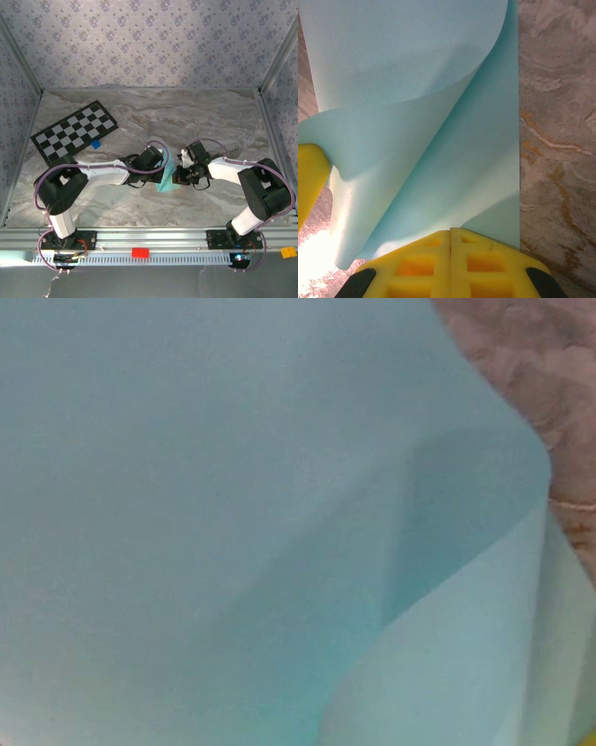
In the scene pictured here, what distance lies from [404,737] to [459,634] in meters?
0.020

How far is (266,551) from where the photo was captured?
0.114 m

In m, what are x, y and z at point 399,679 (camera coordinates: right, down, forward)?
(0.017, 0.027, 0.120)

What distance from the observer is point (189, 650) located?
0.109m

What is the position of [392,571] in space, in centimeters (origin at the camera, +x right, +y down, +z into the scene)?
(1.6, 0.8, 12.1)

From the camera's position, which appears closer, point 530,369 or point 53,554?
point 53,554

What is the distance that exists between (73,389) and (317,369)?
0.129ft

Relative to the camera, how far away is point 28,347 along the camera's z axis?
0.106m

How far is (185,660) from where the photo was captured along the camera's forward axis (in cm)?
10.8

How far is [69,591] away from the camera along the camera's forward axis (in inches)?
4.10

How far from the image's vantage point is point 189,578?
0.110 metres

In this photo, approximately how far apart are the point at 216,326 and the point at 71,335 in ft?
0.073

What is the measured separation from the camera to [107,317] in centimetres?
11.0

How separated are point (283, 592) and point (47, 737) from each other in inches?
1.64

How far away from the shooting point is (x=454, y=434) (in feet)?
0.417

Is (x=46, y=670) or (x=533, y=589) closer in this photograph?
(x=46, y=670)

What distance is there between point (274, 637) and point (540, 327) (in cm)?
7.7

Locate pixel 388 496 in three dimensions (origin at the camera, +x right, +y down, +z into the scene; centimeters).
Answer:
(1.5, -0.4, 12.2)

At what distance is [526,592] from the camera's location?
0.128 meters
